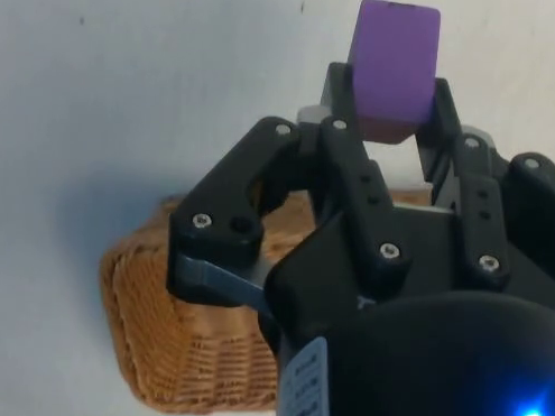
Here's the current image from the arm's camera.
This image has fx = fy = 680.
Note to self: check how much farther pixel (98, 238) is from the camera than pixel (343, 133). Tell me briefly.
=> It's 28.2 cm deeper.
Note to self: check how much farther pixel (191, 395) is from the camera than pixel (460, 111). Tell me briefly.
=> It's 9.9 cm deeper.
Note to self: check how much farther pixel (29, 122) is from the camera than pixel (364, 25). Tell me briefly.
=> It's 18.1 cm deeper.
Compute the norm of the vector from pixel (29, 122) to pixel (460, 111). Tell me briefly.
=> Close to 24.9 cm.
